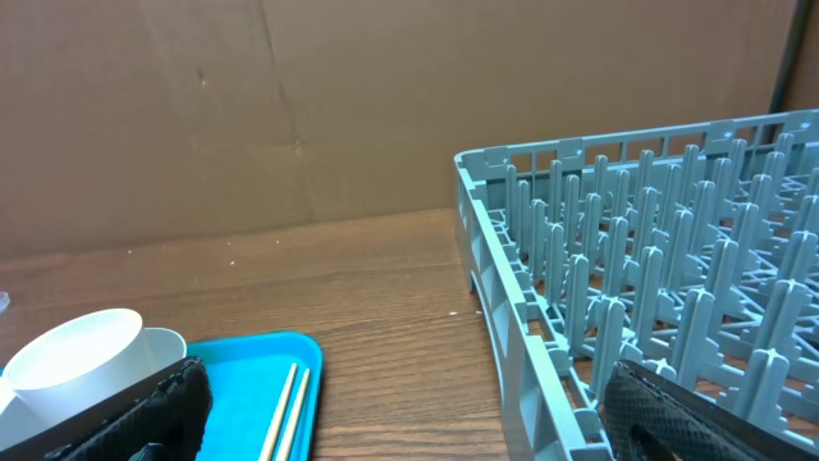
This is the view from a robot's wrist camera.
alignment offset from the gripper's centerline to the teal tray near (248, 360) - 14.5 cm left / 19.4 cm down
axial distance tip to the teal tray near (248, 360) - 22.0 cm
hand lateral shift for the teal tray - 14.5 cm left
